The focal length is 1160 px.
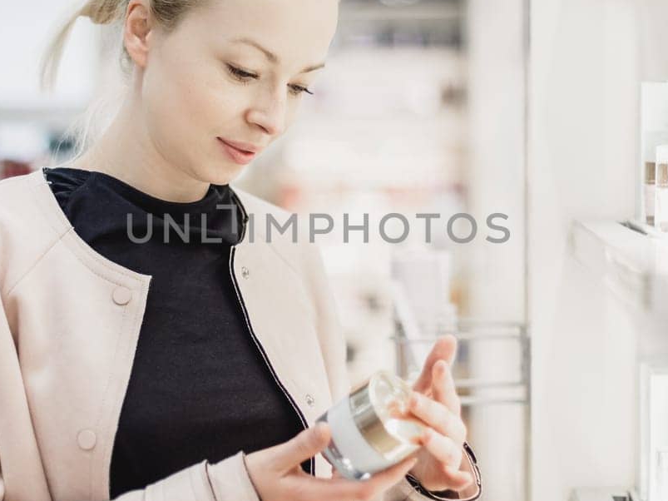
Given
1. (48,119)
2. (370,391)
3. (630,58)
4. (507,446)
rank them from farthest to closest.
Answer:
(48,119) → (507,446) → (630,58) → (370,391)

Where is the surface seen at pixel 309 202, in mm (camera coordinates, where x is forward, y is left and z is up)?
(5819, 122, 242)

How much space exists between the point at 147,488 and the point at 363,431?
0.80 ft

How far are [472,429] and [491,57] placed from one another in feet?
8.67

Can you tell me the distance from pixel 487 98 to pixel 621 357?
2.21m

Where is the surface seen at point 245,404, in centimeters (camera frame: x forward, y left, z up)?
(125, 10, -17)

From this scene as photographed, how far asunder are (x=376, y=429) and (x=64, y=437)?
361 mm

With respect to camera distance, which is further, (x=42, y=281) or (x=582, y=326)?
(x=582, y=326)

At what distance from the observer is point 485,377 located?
349cm

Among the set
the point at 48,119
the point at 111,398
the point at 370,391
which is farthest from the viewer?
the point at 48,119

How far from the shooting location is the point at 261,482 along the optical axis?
42.0 inches

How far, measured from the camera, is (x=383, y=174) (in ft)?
19.3

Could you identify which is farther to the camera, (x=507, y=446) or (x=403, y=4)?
(x=403, y=4)

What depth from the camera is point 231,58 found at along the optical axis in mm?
1214

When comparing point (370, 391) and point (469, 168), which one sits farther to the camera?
point (469, 168)

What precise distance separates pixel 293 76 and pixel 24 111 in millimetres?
4474

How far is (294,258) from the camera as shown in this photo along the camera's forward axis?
140 centimetres

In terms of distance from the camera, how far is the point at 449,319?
6.37ft

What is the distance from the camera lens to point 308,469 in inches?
53.0

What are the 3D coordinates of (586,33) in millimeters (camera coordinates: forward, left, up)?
(1537, -336, 288)

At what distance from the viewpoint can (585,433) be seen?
1596 millimetres

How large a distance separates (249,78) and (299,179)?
461 cm

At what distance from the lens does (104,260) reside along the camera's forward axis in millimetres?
1251
